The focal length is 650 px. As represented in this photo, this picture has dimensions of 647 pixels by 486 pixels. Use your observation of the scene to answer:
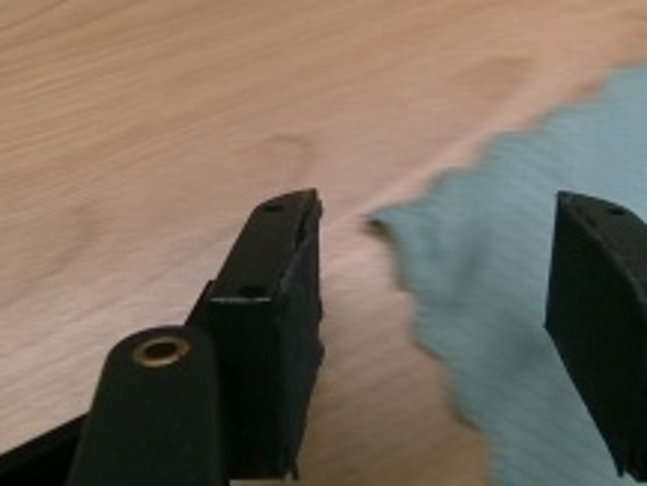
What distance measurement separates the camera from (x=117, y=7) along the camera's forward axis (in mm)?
143

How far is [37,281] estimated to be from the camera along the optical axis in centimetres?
11.8

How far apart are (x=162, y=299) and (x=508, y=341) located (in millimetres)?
61

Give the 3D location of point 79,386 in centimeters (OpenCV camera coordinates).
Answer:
(-4.0, 2.3, 11.1)

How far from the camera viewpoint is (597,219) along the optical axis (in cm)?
8.5

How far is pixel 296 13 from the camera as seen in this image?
0.142 metres

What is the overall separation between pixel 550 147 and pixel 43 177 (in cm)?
9.9

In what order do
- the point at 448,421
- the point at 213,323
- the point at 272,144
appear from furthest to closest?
the point at 272,144
the point at 448,421
the point at 213,323

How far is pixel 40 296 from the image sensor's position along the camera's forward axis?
4.62 inches

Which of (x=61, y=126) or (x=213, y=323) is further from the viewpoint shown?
(x=61, y=126)

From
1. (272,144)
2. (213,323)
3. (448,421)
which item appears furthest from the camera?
(272,144)

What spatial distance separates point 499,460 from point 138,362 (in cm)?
6.4

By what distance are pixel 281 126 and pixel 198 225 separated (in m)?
0.026

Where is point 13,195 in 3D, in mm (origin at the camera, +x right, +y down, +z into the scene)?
(-58, -9, 125)

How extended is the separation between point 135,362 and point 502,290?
7.0 cm

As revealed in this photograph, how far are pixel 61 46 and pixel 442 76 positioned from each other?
81 millimetres

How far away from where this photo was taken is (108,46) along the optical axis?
13.9 cm

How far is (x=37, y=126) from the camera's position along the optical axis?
5.17 inches

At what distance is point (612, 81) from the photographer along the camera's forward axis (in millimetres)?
133

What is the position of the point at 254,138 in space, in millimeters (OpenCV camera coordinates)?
(-13, -21, 129)

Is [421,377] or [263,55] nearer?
[421,377]

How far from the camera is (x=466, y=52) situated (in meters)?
0.137

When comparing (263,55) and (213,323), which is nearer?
(213,323)
